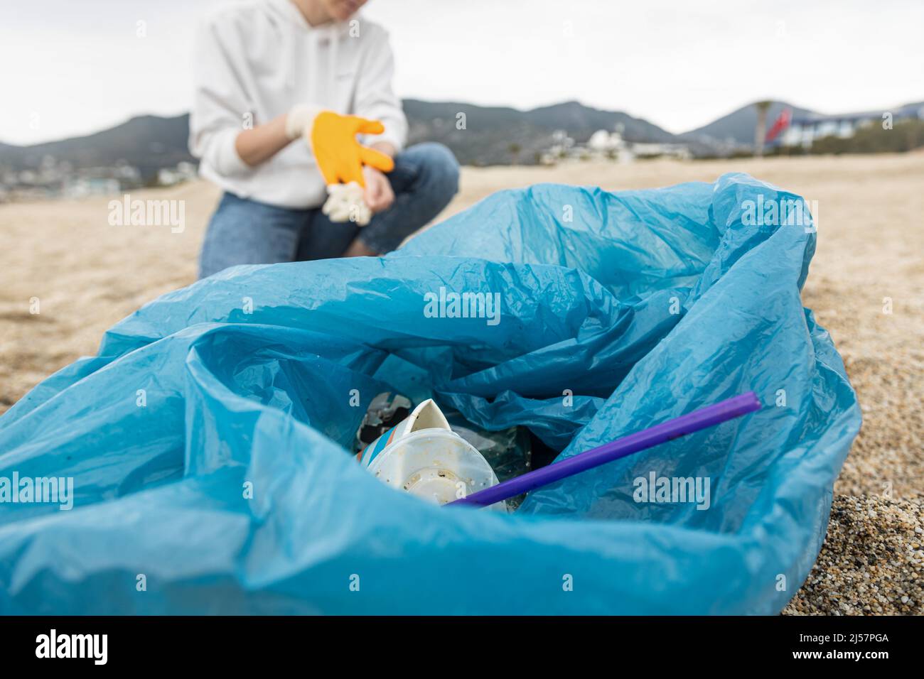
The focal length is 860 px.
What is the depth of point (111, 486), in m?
0.981
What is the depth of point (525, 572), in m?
0.827
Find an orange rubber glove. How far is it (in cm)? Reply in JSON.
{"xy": [337, 143], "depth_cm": 159.0}
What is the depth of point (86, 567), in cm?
83.5
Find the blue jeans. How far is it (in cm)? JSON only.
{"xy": [323, 235], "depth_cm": 189.3}
